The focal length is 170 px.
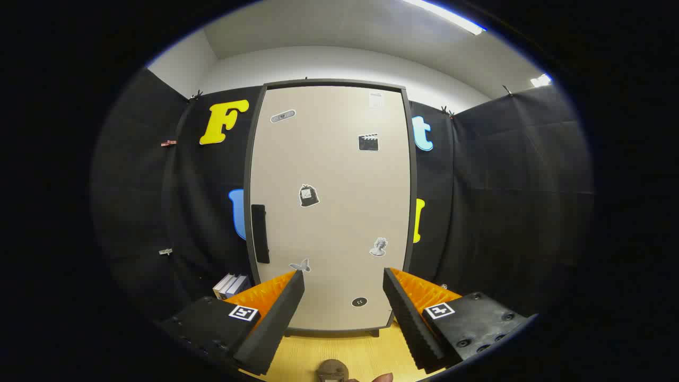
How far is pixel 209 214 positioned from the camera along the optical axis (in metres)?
0.773

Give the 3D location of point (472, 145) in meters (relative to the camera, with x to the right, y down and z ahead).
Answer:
(0.834, -0.389, 0.857)

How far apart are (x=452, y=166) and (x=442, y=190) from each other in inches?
8.61

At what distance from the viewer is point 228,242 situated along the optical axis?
0.804 metres

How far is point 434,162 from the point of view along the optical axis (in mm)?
1077

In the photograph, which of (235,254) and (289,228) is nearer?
(289,228)

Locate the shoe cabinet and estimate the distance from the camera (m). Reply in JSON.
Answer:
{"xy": [330, 207], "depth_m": 0.428}

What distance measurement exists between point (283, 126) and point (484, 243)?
1134 mm

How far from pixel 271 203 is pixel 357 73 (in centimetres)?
132.4

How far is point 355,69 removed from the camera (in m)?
1.019

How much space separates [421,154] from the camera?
105.9 centimetres

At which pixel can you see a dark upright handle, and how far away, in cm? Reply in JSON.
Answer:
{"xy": [259, 233], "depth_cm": 40.7}

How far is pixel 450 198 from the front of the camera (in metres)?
1.077

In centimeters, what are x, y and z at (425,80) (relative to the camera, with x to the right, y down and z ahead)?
(75.6, -125.0, 112.8)

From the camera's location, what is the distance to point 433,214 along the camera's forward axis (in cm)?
108.7

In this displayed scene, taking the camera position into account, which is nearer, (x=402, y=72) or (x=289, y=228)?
(x=289, y=228)

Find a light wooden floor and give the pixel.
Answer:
(339, 353)

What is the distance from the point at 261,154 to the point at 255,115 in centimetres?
14.8

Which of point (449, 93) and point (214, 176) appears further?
point (449, 93)

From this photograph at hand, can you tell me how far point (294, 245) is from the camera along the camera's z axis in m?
0.421
